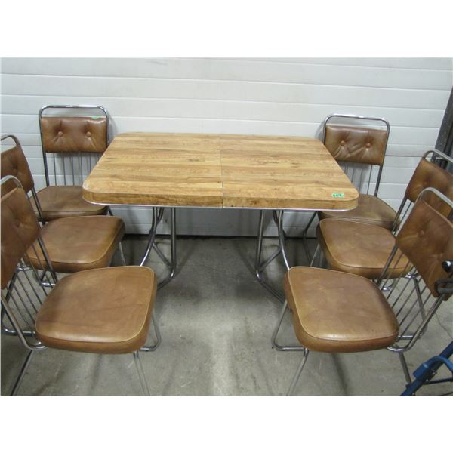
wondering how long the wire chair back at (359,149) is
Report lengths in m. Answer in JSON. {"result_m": 0.47}
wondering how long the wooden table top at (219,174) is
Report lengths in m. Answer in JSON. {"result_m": 1.05}
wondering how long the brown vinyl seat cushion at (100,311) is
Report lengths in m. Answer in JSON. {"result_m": 0.45}
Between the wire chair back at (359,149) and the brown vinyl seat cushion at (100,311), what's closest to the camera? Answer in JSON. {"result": "brown vinyl seat cushion"}
